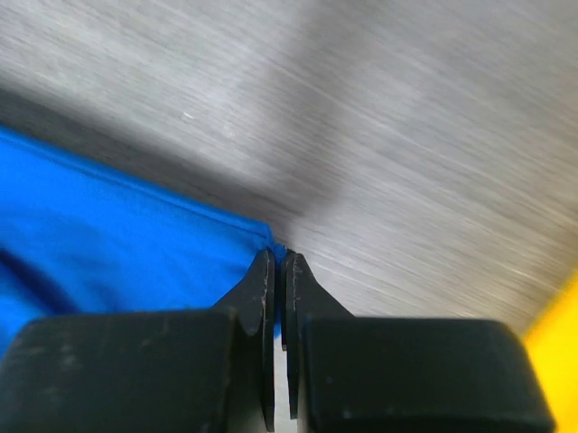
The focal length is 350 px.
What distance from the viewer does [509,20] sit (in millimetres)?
121

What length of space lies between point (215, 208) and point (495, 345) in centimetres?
12.9

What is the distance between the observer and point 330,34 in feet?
0.410

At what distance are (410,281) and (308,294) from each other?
0.101m

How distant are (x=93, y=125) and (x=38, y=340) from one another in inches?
5.29

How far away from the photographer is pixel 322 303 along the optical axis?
8.9 centimetres

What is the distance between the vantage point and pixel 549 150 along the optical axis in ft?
0.468

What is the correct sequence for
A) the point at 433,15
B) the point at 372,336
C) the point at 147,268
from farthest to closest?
1. the point at 147,268
2. the point at 433,15
3. the point at 372,336

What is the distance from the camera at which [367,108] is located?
0.137 m

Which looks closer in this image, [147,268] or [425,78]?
[425,78]

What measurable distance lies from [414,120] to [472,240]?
0.067 m

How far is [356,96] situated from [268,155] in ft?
0.138

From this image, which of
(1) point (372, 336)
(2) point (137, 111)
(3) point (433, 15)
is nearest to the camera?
(1) point (372, 336)

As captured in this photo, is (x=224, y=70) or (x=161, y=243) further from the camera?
(x=161, y=243)

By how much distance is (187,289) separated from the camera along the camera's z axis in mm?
165

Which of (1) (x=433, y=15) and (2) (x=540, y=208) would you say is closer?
(1) (x=433, y=15)

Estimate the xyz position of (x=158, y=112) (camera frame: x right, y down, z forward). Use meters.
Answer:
(-0.053, -0.042, 0.141)

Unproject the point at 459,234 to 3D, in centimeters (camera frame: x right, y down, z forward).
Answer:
(7.9, 0.9, 16.4)

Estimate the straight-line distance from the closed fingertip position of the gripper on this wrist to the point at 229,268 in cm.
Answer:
2.6

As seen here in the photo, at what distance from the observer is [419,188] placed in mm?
153

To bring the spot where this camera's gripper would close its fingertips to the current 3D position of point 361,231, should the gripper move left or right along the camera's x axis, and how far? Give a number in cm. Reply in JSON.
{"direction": "right", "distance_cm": 3.6}

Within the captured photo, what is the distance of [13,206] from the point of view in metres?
0.148

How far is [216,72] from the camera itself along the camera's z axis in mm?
133

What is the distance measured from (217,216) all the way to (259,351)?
9.3 centimetres

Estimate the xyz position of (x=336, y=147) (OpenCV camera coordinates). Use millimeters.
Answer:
(19, -28, 145)

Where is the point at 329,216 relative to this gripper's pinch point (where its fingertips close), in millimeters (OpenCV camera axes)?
(20, -18, 12)

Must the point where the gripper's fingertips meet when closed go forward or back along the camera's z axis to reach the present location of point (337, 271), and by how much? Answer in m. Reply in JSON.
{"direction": "forward", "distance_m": 0.028}
